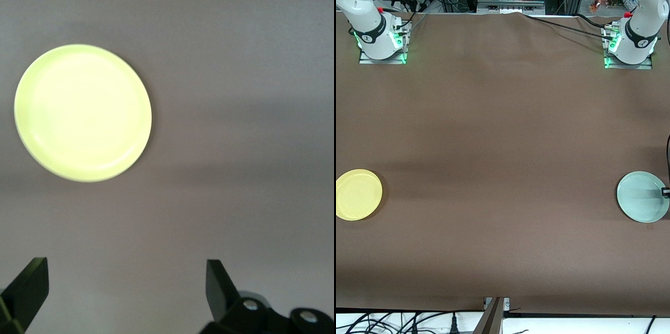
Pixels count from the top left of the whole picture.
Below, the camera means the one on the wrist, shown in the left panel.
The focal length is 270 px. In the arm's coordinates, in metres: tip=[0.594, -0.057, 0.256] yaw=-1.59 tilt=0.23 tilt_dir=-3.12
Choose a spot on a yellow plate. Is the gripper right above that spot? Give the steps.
Yellow plate: pixel (82, 112)
Spot straight below the gripper: (136, 154)
Error right in the image ≈ -0.075 m
Error up in the image ≈ 0.059 m
Image right, in the arm's axes = (cos(yaw), sin(yaw)) = (cos(-1.59), sin(-1.59)) = (-0.019, -1.000)
Image up, in the arm's axes = (-sin(yaw), cos(yaw)) = (1.000, -0.019)
Move = error right · image right + error up · image up = -0.075 · (-0.019, -1.000) + 0.059 · (1.000, -0.019) = (0.060, 0.074) m
Goal = tip + move = (0.594, -0.057) + (0.060, 0.074) = (0.654, 0.017) m
Length of the move = √(0.060² + 0.074²) = 0.095 m
Lined up (within 0.02 m)? 0.095 ≥ 0.02, so no
